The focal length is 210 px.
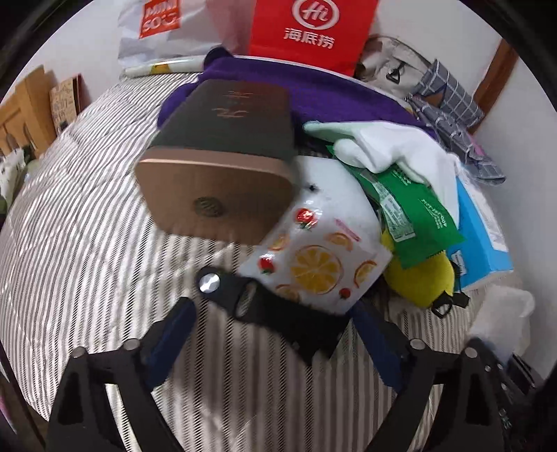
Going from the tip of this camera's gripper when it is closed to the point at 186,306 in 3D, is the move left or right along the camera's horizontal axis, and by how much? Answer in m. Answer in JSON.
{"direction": "left", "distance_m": 0.044}

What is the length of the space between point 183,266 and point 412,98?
497 millimetres

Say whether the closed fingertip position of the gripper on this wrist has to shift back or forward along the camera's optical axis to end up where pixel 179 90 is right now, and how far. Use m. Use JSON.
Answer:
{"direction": "forward", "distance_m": 0.031}

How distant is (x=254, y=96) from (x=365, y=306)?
5.87 inches

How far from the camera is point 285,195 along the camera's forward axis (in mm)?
98

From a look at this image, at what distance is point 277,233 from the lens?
11.7 centimetres

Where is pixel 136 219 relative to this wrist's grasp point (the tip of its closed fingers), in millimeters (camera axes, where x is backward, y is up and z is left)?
(-1, 51, 100)

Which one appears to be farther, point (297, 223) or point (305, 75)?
point (305, 75)

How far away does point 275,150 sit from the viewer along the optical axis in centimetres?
9.4

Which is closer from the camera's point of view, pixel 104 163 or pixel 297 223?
pixel 297 223

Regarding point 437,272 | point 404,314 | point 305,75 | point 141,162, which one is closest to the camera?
point 141,162

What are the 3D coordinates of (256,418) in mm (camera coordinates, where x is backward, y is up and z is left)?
(-89, -99, 11)

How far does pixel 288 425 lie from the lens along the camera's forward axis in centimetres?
8.9

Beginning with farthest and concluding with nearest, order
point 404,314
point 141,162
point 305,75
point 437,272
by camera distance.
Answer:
point 305,75 → point 404,314 → point 437,272 → point 141,162

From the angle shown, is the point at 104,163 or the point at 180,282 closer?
the point at 180,282

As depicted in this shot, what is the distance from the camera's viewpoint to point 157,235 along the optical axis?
0.423 ft

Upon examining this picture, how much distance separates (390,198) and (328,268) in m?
0.062

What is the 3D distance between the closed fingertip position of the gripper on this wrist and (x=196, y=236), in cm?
6.3

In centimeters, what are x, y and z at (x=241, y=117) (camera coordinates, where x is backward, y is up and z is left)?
(-10.4, 6.9, 1.9)

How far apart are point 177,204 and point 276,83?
0.292 m

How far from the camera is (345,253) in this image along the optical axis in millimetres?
107

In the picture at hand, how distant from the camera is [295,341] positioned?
0.115 m

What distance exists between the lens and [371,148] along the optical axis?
0.117 meters

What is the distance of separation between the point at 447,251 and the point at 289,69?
1.147 feet

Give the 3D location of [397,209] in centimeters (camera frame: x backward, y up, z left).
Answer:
(-11.3, 2.0, -7.3)

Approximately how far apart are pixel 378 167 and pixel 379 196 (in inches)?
0.74

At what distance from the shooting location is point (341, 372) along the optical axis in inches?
4.31
